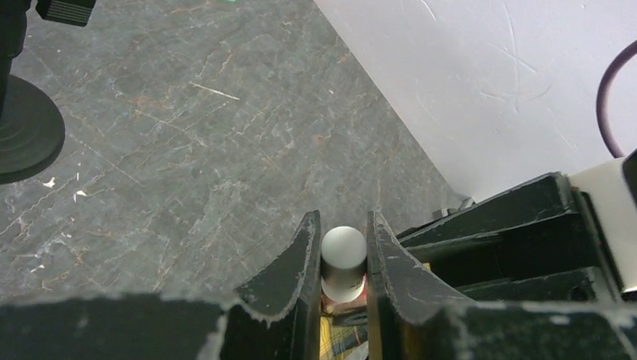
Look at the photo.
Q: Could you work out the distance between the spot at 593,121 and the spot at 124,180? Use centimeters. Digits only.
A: 72.2
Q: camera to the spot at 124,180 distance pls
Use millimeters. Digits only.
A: 418
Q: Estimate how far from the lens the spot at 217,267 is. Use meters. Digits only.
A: 0.434
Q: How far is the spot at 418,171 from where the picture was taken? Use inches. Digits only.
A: 30.3
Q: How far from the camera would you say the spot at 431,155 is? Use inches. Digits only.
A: 33.4
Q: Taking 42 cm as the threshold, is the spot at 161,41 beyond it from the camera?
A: Yes
